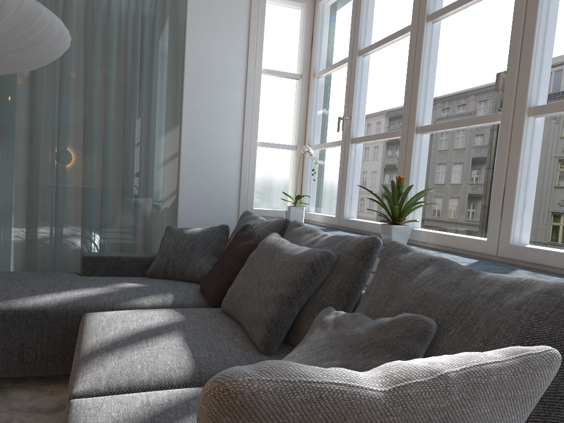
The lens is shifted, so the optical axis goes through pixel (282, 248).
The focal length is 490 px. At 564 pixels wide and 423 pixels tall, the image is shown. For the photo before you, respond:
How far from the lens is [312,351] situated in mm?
1287

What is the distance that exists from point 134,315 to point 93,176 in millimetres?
1514

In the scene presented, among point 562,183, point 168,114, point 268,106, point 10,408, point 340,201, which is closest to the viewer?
point 10,408

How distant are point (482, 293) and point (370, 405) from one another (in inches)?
27.8

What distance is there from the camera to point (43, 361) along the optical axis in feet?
7.38

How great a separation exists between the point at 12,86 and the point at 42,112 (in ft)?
0.73

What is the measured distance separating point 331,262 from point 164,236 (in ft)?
5.48

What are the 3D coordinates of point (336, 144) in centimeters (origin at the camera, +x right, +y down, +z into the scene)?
(36, -70, 327)

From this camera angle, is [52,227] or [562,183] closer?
[52,227]

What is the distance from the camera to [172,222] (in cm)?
350

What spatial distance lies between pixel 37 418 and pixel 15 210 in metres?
1.64

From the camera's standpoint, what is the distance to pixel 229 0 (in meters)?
3.44

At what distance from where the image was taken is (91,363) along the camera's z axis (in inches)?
63.0

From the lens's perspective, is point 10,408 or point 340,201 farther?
point 340,201

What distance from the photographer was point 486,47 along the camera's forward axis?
23.5 metres

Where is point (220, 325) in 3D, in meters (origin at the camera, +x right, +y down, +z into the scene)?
(-0.26, 0.33, 2.05)

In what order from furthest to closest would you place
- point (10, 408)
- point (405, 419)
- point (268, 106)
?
point (268, 106) → point (10, 408) → point (405, 419)

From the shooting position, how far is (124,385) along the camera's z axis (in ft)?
4.78

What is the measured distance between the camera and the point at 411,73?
2.46 m

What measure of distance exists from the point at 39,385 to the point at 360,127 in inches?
1359

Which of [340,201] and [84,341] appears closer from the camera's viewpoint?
[84,341]

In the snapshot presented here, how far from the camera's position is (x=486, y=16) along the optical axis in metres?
23.1

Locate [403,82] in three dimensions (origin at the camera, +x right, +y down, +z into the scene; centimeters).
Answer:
(643, -875, 2578)
